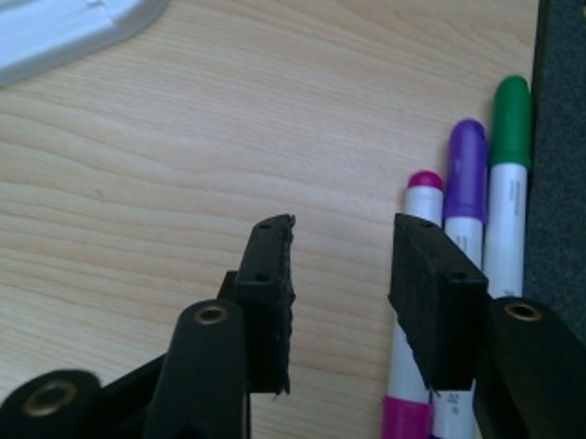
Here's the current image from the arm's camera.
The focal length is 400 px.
Question: Which is at a greater distance from the camera, the surface at x=351, y=351 or the surface at x=540, y=313?
Answer: The surface at x=351, y=351

Question: Report the depth value at the surface at x=335, y=371. Round it.
Answer: 6 in

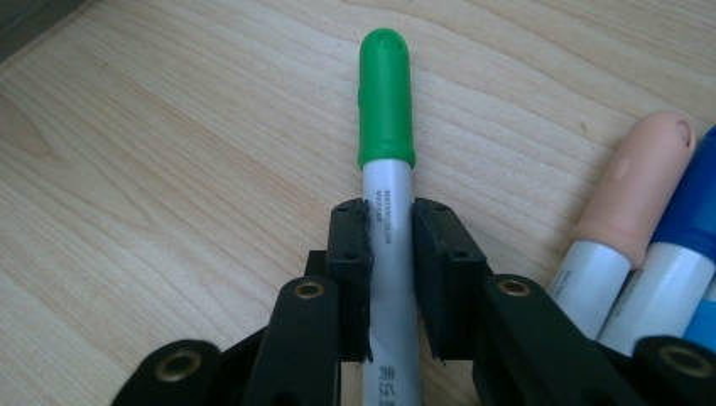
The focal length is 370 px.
Question: Which is at a greater distance from the camera, the surface at x=56, y=327 or the surface at x=309, y=283?
Answer: The surface at x=56, y=327

Question: Report the depth value at the surface at x=571, y=31. Round it.
Answer: 5 in

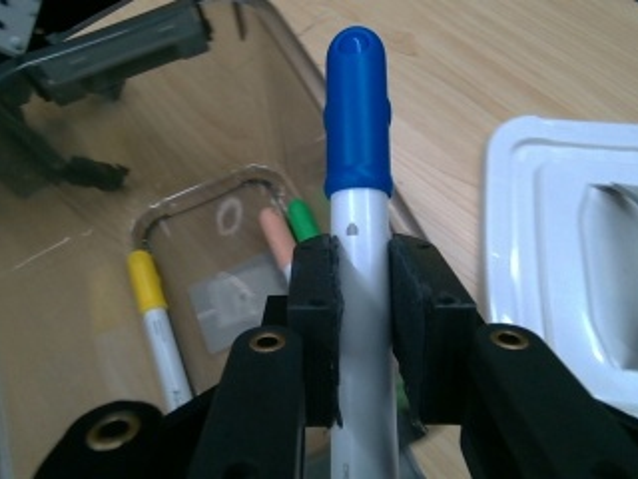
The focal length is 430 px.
Question: Which is at a greater distance from the camera, the surface at x=234, y=422 or the surface at x=319, y=52?
Answer: The surface at x=319, y=52

Question: Report the depth value at the surface at x=355, y=70. Round it.
Answer: 5 in

